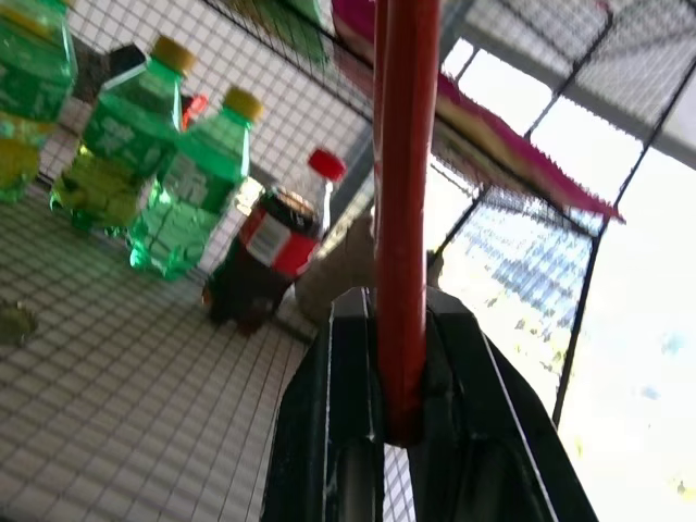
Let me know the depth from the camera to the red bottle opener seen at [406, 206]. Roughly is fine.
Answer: 6 cm
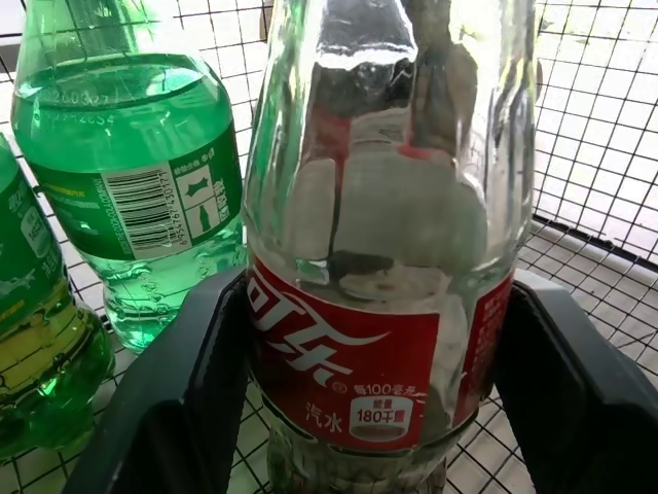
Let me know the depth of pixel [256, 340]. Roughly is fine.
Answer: 8 cm
